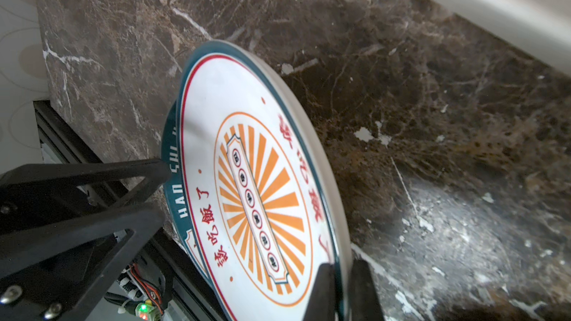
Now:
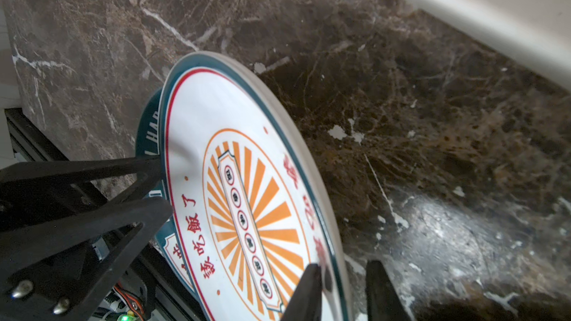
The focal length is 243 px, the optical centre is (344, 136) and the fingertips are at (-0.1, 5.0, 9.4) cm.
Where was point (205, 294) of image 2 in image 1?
[219, 283]
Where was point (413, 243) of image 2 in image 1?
[437, 247]
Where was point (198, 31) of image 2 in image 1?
[227, 31]
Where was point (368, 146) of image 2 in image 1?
[395, 149]
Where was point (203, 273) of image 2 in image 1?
[217, 262]
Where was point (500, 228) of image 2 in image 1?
[530, 236]
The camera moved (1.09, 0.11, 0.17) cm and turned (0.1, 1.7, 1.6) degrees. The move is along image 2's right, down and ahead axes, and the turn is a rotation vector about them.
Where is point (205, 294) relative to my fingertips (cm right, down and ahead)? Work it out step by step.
In image 1: (219, 283)
Lens distortion: small
Corrected for the turn = (219, 283) rotated by (-0.1, -1.7, -1.6) degrees = (214, 289)
Shift in x = 214 - 205 = 9 px, too small to triangulate
Depth by eye: about 18.3 cm
Right of the camera: about -10.6 cm
Down from the camera: about 11.2 cm
Offset = (right, down, depth) - fingertips = (-10.6, 11.2, 18.3) - (-0.1, 5.0, 9.4) = (-10.5, 6.2, 8.9) cm
If I closed now, would that point be between the fingertips? no
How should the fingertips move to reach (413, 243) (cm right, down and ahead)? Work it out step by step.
In image 1: (437, 247)
Lens distortion: small
Corrected for the turn = (437, 247) rotated by (-0.1, -1.7, -1.6) degrees = (432, 244)
Shift in x = 432 - 413 = 19 px
Pixels from centre = 432 - 344 = 88 px
Depth = (focal length * move right - pixels from centre * move ahead) / shift = (243 * 1.09 - 88 * 0.17) / 19 = (264.87 - 14.96) / 19 = 249.91 / 19 = 13.2 cm
Right of the camera: about 3.7 cm
Down from the camera: about 5.4 cm
Offset = (right, down, depth) - fingertips = (3.7, 5.4, 13.2) - (-0.1, 5.0, 9.4) = (3.8, 0.4, 3.8) cm
If I closed now, would that point be between the fingertips? no
